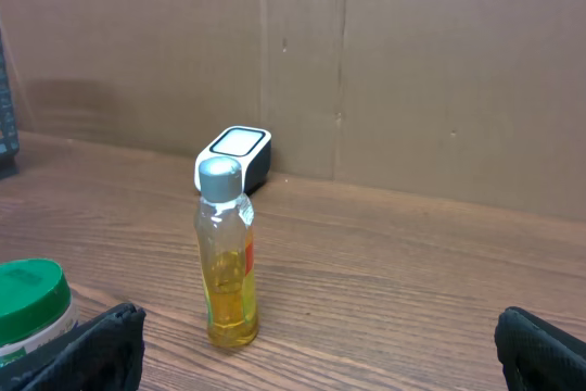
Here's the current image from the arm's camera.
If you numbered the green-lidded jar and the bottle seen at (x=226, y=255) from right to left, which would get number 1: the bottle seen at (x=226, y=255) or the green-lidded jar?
The bottle
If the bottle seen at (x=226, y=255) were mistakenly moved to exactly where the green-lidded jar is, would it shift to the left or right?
Left
